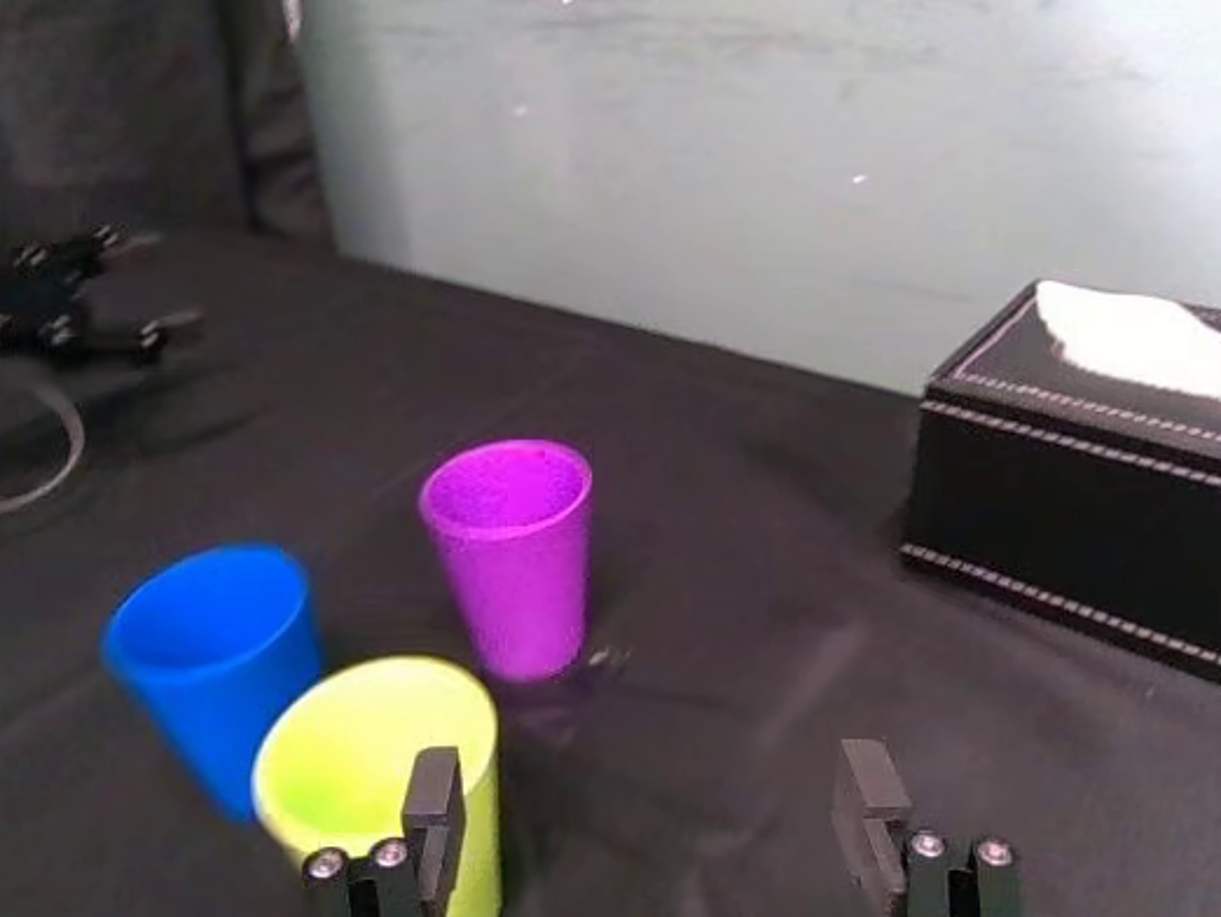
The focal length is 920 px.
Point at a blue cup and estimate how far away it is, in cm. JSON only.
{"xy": [211, 642], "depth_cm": 34.0}
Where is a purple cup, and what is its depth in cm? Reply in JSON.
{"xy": [506, 506], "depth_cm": 39.1}
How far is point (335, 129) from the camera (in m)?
1.223
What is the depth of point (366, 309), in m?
0.728
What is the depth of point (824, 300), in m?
0.854
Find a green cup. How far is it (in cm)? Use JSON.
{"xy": [335, 759], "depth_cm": 27.2}
